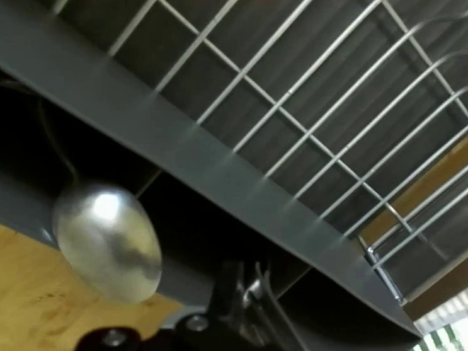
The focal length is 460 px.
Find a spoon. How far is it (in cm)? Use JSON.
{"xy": [109, 246], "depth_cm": 17.2}
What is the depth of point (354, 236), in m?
0.374
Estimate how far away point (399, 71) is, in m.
0.302
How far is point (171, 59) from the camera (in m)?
0.255
